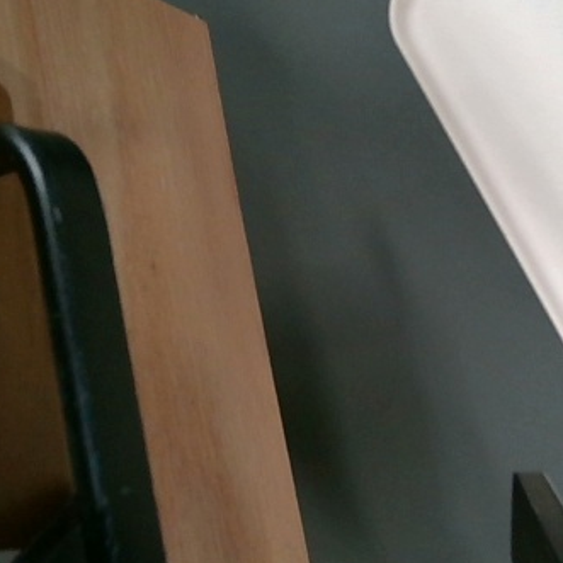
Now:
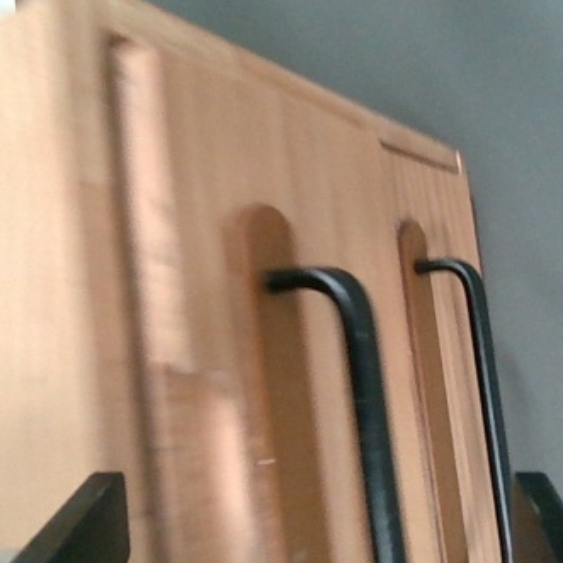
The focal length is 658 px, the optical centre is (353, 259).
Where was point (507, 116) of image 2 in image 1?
hidden
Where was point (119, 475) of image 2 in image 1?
on the gripper
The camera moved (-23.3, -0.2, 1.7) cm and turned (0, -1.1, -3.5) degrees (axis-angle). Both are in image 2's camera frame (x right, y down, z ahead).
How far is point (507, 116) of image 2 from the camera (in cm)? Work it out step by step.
In image 1: hidden, so can't triangulate
Depth by eye ≈ 44.1 cm
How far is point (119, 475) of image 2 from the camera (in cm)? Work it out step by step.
In image 1: it moves with the camera, so can't triangulate
Depth by eye ≈ 13.9 cm
